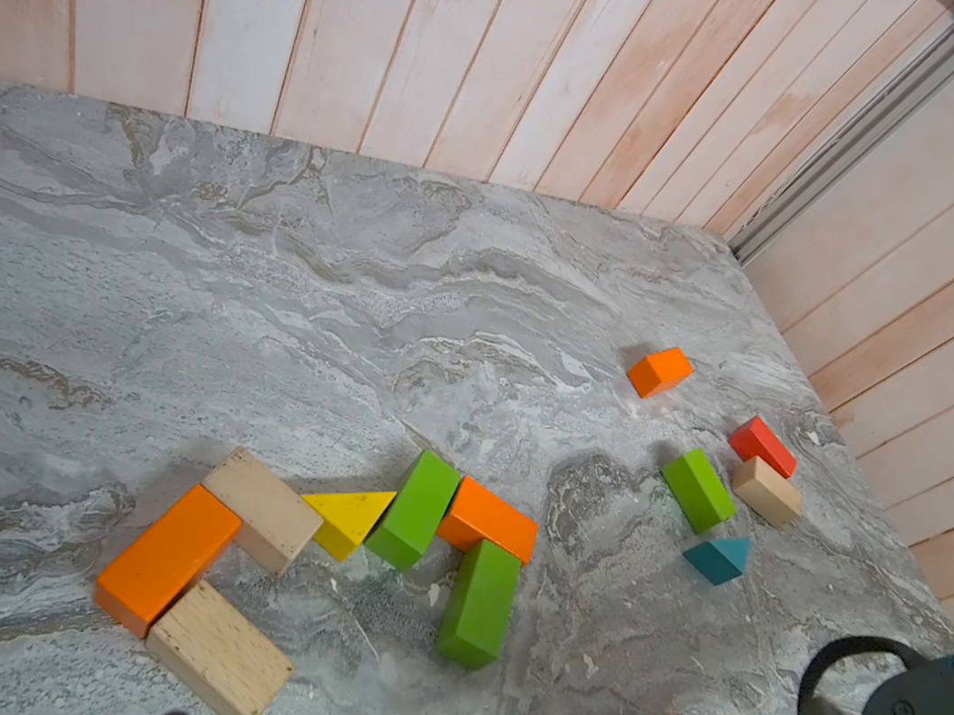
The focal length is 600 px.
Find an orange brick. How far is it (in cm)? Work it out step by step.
Pixel: (168, 559)
Edge pixels: (141, 535), (191, 583)
Apparent size = sqrt((191 - 141)**2 + (583 - 535)**2) = 69 px
Physical size ~ 3.1 cm
Distance = focal length * physical size / apparent size = 600 * 3.1 / 69 = 27.0 cm
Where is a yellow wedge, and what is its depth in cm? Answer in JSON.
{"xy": [349, 517], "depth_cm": 33.1}
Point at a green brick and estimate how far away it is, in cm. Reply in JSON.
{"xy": [418, 507], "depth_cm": 35.4}
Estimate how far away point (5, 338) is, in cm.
31.5
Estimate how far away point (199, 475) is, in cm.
32.9
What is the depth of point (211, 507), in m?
0.30
